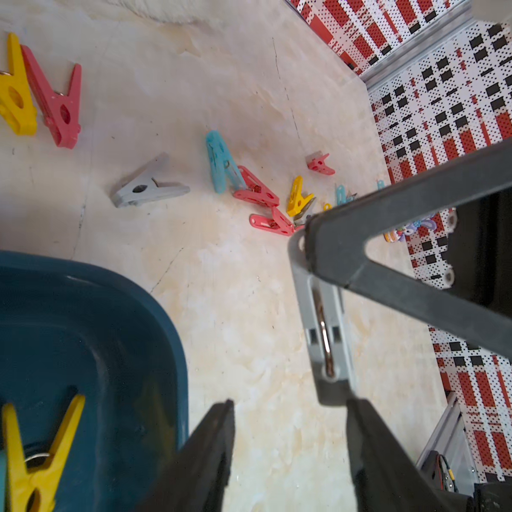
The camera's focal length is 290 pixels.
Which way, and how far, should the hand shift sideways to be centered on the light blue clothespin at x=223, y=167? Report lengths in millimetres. Left 60 millimetres.
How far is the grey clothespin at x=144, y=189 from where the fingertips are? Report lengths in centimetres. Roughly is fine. About 17 centimetres.
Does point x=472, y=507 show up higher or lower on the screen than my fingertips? Lower.
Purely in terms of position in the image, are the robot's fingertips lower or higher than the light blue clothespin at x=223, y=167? Lower.
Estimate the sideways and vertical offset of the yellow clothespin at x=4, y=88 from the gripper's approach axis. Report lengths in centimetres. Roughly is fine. Left 15 centimetres and up 9 centimetres.
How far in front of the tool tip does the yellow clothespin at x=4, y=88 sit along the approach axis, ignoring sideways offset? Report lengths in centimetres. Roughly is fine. About 11 centimetres.
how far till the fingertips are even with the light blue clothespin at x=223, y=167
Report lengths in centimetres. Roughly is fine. About 21 centimetres.
